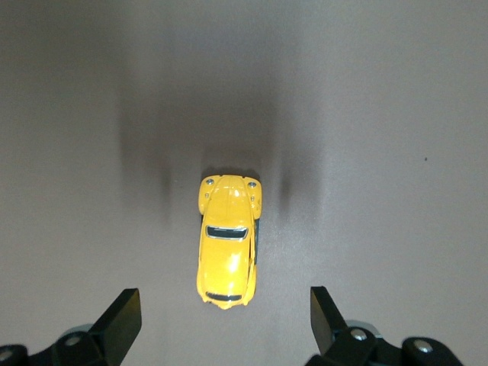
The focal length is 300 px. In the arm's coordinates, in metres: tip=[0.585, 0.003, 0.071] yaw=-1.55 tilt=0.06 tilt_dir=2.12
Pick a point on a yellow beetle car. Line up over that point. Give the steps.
Yellow beetle car: pixel (229, 198)
Going straight down, the gripper lands at: (231, 268)
Error right in the picture ≈ -0.001 m
Error up in the picture ≈ 0.046 m
Picture right, in the arm's axes = (cos(yaw), sin(yaw)) = (cos(-1.55), sin(-1.55)) = (0.021, -1.000)
Picture up, in the arm's axes = (-sin(yaw), cos(yaw)) = (1.000, 0.021)
Move = error right × picture right + error up × picture up = -0.001 × (0.021, -1.000) + 0.046 × (1.000, 0.021) = (0.046, 0.002) m
Goal = tip + move = (0.585, 0.003) + (0.046, 0.002) = (0.631, 0.005) m
Distance to move = √(0.046² + 0.002²) = 0.046 m
Lined up already (within 0.02 m)? 0.046 ≥ 0.02, so no
